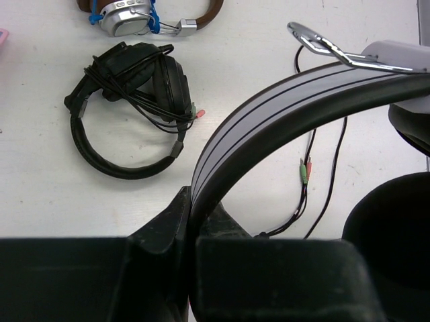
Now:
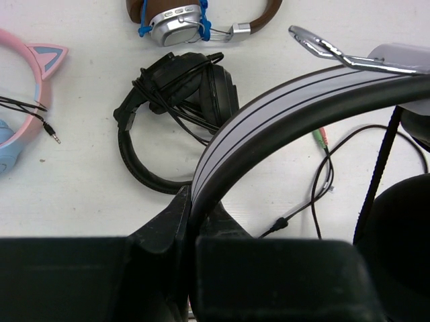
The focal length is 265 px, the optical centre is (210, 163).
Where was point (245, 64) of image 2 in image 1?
[192, 57]
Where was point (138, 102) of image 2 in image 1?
[90, 90]
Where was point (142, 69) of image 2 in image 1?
[94, 56]
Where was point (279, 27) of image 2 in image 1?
[221, 26]
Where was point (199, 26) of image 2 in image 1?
[150, 18]
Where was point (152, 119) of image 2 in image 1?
[104, 107]
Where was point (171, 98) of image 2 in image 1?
[126, 85]
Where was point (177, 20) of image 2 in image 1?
[129, 11]
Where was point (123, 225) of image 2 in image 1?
[78, 216]
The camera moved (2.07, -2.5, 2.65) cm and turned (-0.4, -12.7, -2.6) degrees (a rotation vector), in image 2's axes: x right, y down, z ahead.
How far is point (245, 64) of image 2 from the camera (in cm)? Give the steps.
In image 1: (192, 57)
Lens distortion: small
Without the rotation = (192, 57) rotated by (0.4, 12.7, 2.6) degrees = (256, 54)
Parallax in x = 256 − 245 = 11 px
Pixels from centre = 256 − 210 = 46 px
Depth = (focal length × move right − pixels from centre × move ahead) / parallax = (265 × 2.07 − 46 × 2.65) / 11 = (548.55 − 121.9) / 11 = 426.65 / 11 = 38.8 cm
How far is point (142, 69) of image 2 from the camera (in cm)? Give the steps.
In image 1: (94, 56)
Lens distortion: small
Without the rotation = (94, 56) rotated by (0.4, 12.7, 2.6) degrees = (163, 57)
Parallax in x = 163 − 142 = 21 px
Pixels from centre = 163 − 210 = -47 px
Depth = (focal length × move right − pixels from centre × move ahead) / parallax = (265 × 2.07 − (-47) × 2.65) / 21 = (548.55 − (-124.55)) / 21 = 673.1 / 21 = 32.1 cm
